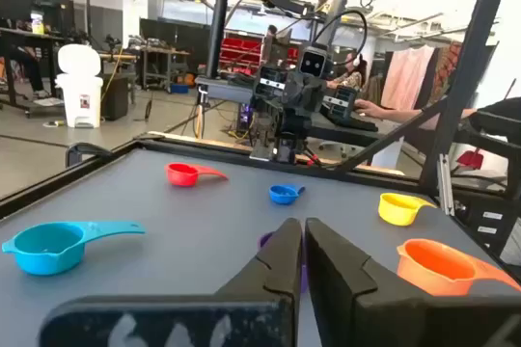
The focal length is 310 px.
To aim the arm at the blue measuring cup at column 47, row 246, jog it 0.259 m to the left and 0.132 m down.
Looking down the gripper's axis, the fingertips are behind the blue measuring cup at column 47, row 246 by 0.194 m.
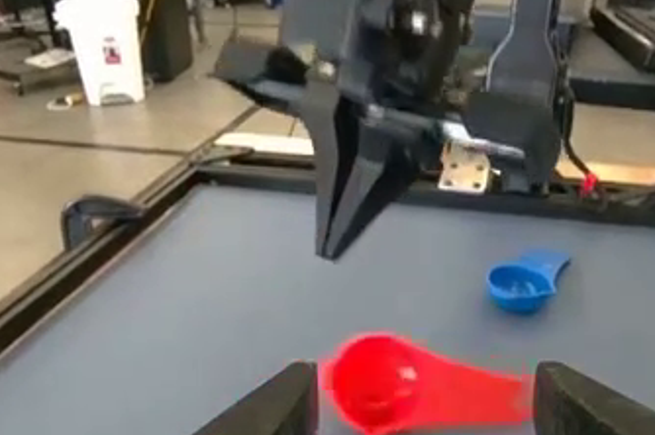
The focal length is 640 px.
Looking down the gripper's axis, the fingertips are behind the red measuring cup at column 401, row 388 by 0.246 m.
